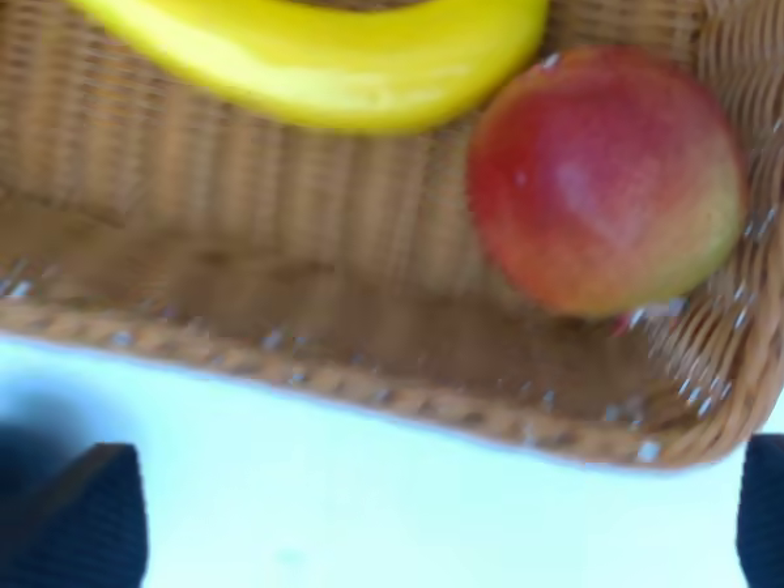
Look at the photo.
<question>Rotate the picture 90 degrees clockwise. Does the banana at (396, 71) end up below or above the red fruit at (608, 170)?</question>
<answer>above</answer>
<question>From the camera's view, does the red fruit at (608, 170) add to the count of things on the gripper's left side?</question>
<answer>no</answer>
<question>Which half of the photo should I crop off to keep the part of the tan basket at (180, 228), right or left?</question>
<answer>right</answer>
